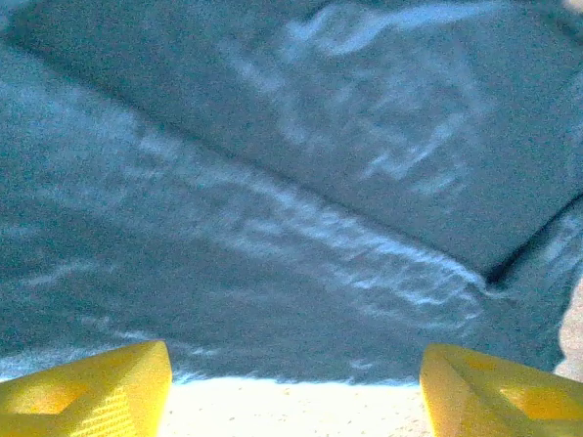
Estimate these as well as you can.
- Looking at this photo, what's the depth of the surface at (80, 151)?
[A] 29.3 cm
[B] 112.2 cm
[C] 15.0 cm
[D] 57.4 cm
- C
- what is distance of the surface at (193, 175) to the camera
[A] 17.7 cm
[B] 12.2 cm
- A
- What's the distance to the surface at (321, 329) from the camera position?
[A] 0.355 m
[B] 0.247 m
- B
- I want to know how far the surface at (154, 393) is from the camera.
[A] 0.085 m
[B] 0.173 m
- A
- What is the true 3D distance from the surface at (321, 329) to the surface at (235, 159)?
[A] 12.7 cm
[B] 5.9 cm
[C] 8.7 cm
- A
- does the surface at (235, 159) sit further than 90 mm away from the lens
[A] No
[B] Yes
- B
